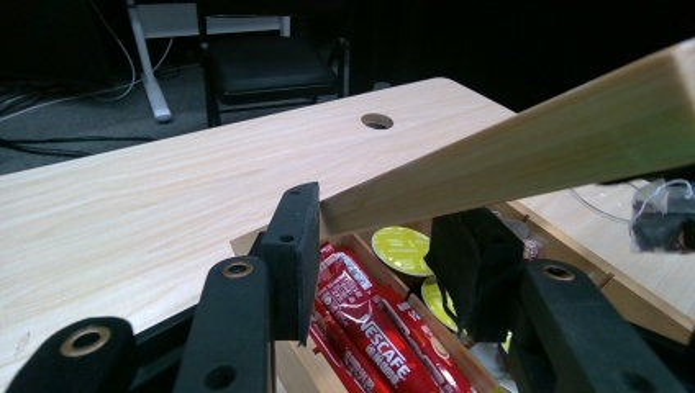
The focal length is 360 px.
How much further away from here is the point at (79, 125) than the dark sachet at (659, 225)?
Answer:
4.4 ft
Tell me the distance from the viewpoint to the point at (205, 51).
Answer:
3.4 ft
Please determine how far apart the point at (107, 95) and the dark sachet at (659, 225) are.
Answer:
7.0 ft
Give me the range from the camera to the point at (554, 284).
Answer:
0.2 ft
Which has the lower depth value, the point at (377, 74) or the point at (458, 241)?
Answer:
the point at (458, 241)
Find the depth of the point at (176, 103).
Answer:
5.8 ft
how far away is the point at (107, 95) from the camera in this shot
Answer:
5.7 ft
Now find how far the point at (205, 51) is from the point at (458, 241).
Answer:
3.7 ft
